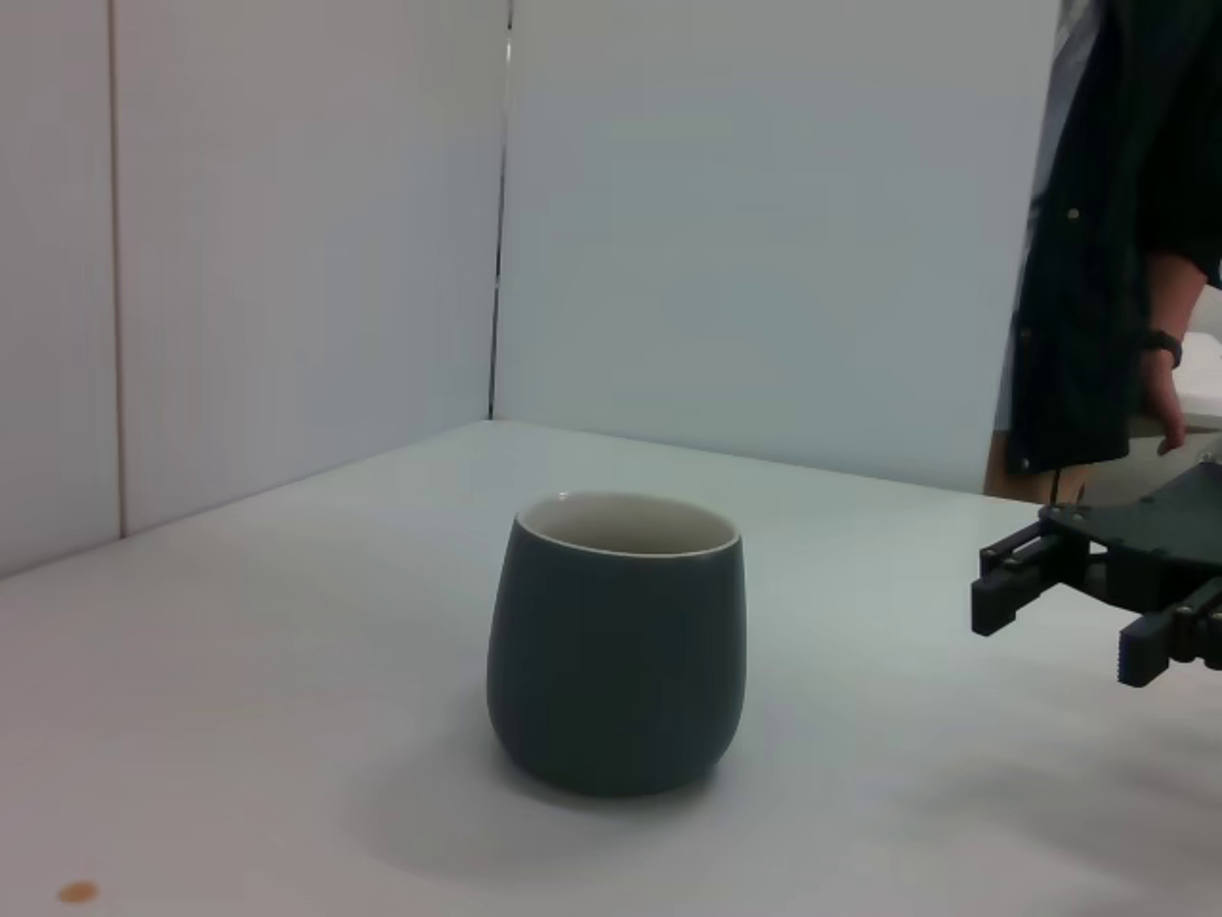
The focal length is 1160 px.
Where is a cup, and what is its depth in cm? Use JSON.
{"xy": [617, 650], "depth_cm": 38.5}
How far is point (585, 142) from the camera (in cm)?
90.6
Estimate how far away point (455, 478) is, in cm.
80.1
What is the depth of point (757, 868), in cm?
36.6
